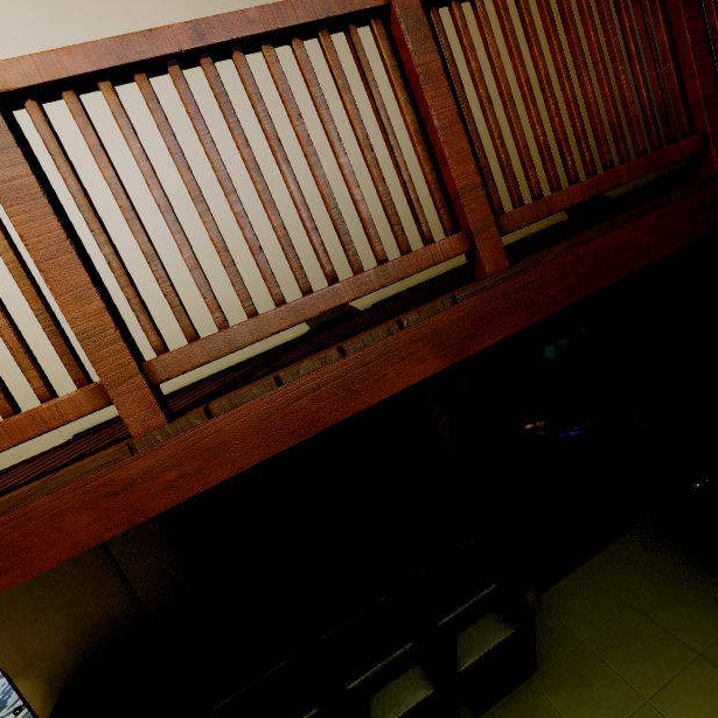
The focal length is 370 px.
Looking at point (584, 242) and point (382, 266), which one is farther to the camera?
point (584, 242)

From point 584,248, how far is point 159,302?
2.26m

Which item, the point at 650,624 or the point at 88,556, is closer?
the point at 88,556

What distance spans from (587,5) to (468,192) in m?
0.85

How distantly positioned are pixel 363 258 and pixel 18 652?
10.5 feet

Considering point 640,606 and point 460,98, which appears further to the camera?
point 640,606

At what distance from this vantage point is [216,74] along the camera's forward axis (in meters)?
1.02

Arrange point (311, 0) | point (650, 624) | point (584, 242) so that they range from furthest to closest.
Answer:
point (650, 624)
point (584, 242)
point (311, 0)

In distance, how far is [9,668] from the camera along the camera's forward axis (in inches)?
86.8

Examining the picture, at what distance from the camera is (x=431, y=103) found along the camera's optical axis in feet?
3.78

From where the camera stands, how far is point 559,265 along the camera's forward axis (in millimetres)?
1309

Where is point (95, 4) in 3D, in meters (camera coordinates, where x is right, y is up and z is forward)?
(-1.49, 2.01, 2.15)

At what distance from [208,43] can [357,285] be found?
0.73 meters

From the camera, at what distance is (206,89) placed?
232 cm

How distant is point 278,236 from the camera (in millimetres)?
1083

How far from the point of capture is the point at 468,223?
47.9 inches

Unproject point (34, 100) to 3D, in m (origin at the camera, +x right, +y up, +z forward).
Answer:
(-0.78, 0.62, 0.91)

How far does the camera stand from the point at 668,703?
234 cm

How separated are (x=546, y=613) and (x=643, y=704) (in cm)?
84

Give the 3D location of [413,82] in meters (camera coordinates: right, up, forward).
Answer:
(0.17, 0.86, 1.17)

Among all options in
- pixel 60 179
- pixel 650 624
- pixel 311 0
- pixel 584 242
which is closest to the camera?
pixel 311 0

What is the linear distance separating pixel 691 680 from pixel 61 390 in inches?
172

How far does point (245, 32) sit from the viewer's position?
1.01 meters
